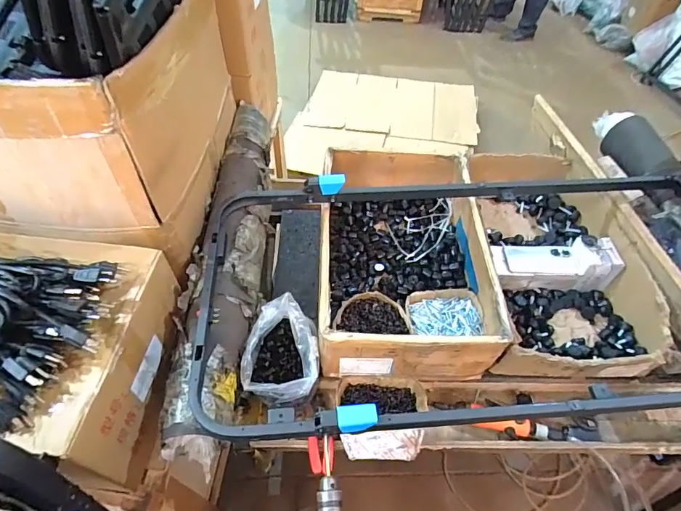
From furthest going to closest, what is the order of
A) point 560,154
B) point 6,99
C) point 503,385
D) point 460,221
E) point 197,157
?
point 560,154 → point 460,221 → point 503,385 → point 197,157 → point 6,99

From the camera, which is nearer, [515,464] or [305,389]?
[305,389]

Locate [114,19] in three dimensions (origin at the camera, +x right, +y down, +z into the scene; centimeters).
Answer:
(-28.0, -29.3, 51.3)

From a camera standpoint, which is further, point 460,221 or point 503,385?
point 460,221

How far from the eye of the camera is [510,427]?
2.684ft

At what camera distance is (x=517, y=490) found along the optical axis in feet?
4.264

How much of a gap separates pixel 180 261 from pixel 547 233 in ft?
3.035

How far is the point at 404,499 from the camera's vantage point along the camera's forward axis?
131.6 cm

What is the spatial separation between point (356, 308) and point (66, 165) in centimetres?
57.2

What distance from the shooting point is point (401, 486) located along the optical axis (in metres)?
1.325

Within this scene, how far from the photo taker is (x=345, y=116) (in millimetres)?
2389

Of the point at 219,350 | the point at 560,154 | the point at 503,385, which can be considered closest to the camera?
the point at 219,350

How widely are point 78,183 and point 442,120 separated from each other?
216.3 centimetres

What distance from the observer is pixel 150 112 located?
63.0cm

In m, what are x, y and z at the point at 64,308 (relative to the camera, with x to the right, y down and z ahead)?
(-0.382, 0.073, 0.572)

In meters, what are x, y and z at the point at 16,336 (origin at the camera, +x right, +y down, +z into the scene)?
(-0.460, 0.115, 0.587)

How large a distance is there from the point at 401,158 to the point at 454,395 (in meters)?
0.576

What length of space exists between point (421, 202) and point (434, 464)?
2.834 ft

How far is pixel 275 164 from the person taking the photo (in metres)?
1.628

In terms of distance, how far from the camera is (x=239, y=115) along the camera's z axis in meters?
1.083

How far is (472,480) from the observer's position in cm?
133.5

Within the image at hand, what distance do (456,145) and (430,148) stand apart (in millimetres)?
140
